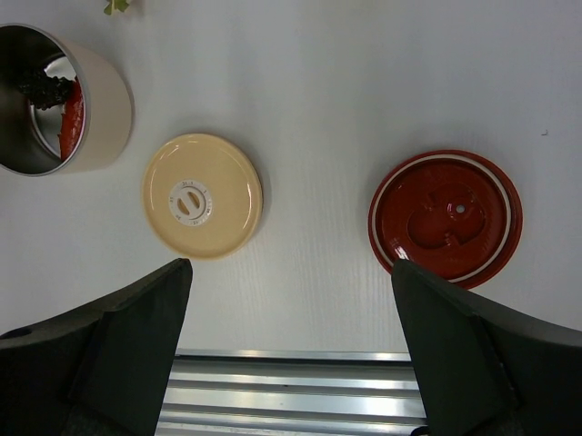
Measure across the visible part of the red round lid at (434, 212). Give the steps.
True size ~ 11.6 cm
Edge pixels: (373, 200), (520, 231)
Size in the image = sqrt((520 - 373)**2 + (231 - 200)**2) = 150 px
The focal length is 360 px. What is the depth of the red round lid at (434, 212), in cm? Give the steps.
Distance = focal length * true size / size in the image = 360 * 11.6 / 150 = 27.8 cm
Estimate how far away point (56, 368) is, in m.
0.066
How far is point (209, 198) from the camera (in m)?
0.320
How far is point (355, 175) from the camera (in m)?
0.303
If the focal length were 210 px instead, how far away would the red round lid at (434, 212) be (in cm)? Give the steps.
Distance = focal length * true size / size in the image = 210 * 11.6 / 150 = 16.2 cm
